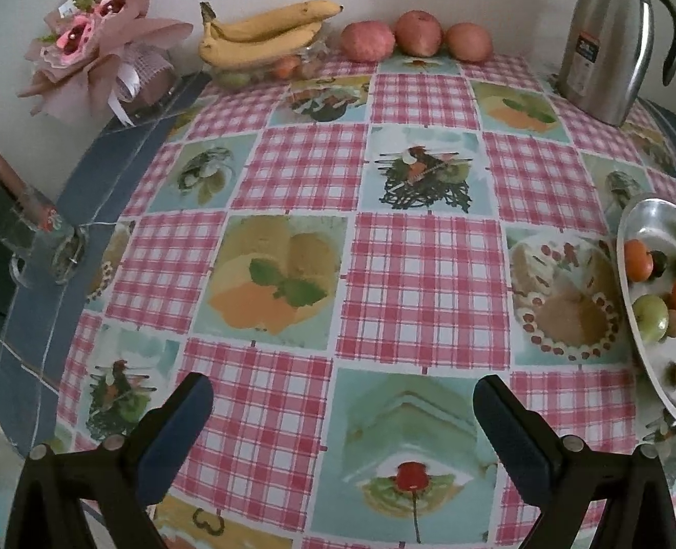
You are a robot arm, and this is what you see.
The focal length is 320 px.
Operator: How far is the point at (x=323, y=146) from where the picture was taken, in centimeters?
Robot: Approx. 31.6 cm.
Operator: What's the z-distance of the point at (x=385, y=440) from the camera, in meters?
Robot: Approx. 0.181 m.
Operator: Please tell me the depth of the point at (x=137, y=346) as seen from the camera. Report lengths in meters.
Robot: Approx. 0.240 m.
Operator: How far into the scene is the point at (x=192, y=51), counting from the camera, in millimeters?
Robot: Approx. 467 mm.
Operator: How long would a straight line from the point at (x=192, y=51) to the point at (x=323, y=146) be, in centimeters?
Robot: Approx. 44.5 cm.
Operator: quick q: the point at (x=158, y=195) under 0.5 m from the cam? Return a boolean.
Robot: True
